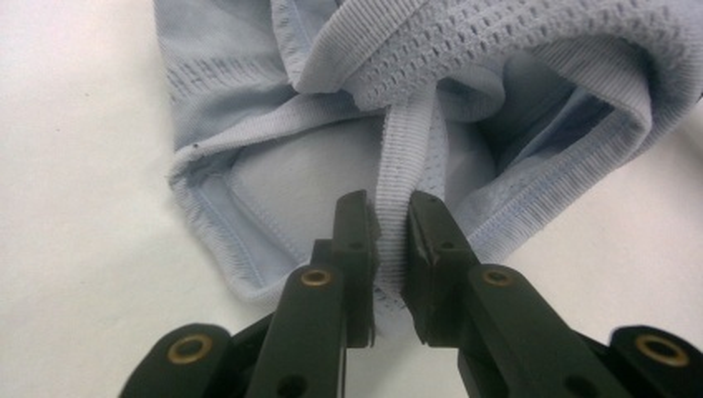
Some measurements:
Q1. Which is the closer of the two, the point at (481, 271) or the garment near (397, 156)? Answer in JSON.
A1. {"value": "point at (481, 271)"}

Q2. How much distance separates the camera from the point at (479, 105) (mm)? Answer in JSON.
A2. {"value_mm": 159}

Q3. The point at (368, 239) — depth (mm)? Answer in JSON.
A3. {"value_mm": 82}

Q4. Say whether the point at (436, 48) sits closer to the lens than the point at (136, 226) does. Answer in JSON.
A4. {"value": true}

Q5. What's the straight distance from the garment near (397, 156) over to the point at (166, 92) (mm)? Answer in JSON.
A5. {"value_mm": 120}

Q6. please estimate depth for the point at (166, 92)
Give it in mm. Answer in JSON.
A6. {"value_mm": 162}

